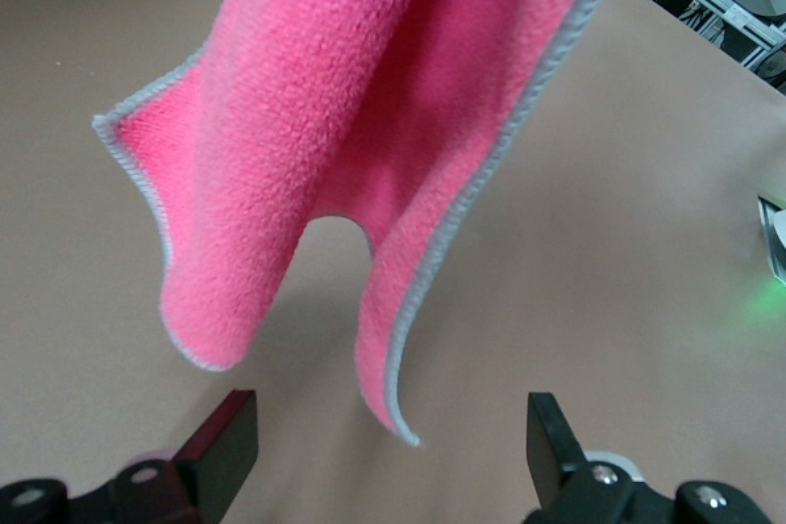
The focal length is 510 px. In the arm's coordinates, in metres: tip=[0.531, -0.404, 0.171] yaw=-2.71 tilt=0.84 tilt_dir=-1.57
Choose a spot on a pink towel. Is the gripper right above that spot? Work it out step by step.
Pink towel: at (378, 136)
Where the gripper would land: (393, 406)
Offset right in the image ≈ -0.024 m
Offset up in the image ≈ 0.075 m
Image right, in the arm's axes = (cos(yaw), sin(yaw)) = (cos(-2.71), sin(-2.71)) = (-0.908, -0.418)
Image up, in the arm's axes = (-sin(yaw), cos(yaw)) = (0.418, -0.908)
Move = offset right × image right + offset up × image up = -0.024 × (-0.908, -0.418) + 0.075 × (0.418, -0.908) = (0.053, -0.058) m
Goal = tip + move = (0.531, -0.404) + (0.053, -0.058) = (0.584, -0.462) m
Distance to move = √(0.053² + (-0.058)²) = 0.079 m
Lined up (within 0.02 m)? 0.079 ≥ 0.02, so no
